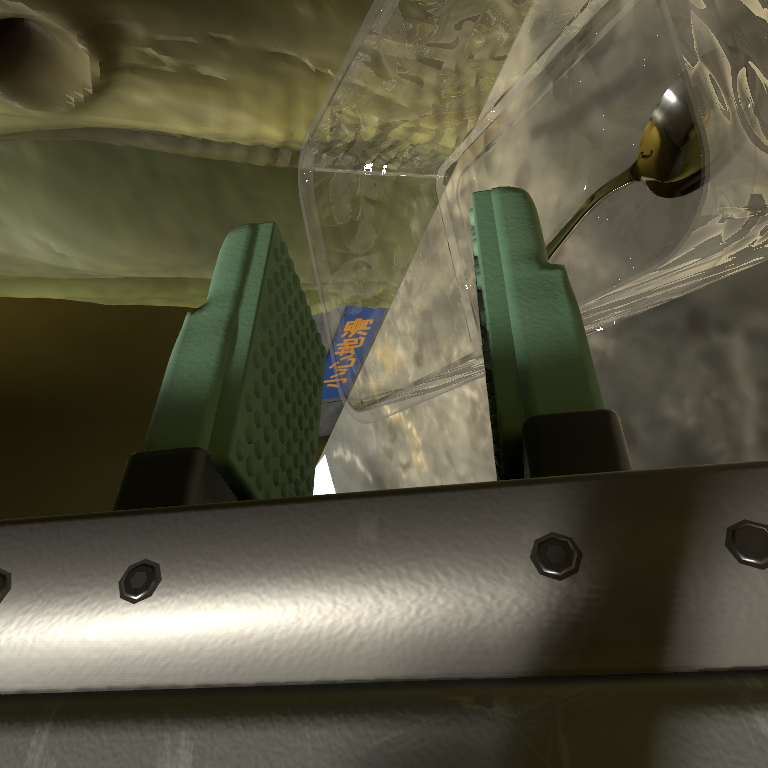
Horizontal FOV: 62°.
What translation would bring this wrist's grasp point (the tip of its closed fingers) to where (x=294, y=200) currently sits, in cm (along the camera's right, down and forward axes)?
(-13.7, -25.9, 84.5)

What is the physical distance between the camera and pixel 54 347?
2.151 meters

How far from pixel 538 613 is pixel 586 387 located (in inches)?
1.28

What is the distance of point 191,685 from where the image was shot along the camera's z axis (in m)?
0.060

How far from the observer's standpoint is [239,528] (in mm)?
70

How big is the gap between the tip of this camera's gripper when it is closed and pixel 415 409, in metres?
0.313

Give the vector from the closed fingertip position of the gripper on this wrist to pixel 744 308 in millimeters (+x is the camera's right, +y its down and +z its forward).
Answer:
(122, -5, 89)

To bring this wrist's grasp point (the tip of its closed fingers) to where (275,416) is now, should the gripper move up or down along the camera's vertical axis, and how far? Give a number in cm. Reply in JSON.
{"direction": "down", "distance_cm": 2.6}

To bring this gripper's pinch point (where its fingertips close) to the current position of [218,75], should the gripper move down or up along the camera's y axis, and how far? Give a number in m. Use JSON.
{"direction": "up", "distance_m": 0.291}

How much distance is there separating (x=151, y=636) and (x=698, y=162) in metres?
0.226

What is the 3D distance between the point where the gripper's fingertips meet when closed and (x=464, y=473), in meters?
0.279

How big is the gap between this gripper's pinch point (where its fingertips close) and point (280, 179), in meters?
0.890

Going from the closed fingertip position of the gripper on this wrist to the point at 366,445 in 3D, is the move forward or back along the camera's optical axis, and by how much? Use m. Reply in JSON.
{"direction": "forward", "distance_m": 0.394}

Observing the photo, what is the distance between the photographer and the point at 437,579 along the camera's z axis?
0.062m

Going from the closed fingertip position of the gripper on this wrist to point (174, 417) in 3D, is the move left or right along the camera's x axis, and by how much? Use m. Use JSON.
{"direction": "left", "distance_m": 0.031}

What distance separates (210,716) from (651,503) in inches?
1.81

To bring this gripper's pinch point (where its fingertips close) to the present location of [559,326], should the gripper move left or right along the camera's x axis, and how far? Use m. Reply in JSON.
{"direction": "right", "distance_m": 0.023}

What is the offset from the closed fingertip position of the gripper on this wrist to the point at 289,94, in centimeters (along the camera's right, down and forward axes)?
(-10.0, -28.3, 54.2)

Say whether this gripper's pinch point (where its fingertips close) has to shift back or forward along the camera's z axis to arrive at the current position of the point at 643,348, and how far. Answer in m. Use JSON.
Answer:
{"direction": "forward", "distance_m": 0.129}

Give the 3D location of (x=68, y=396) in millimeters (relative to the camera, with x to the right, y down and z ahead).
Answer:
(-1019, 40, 2066)
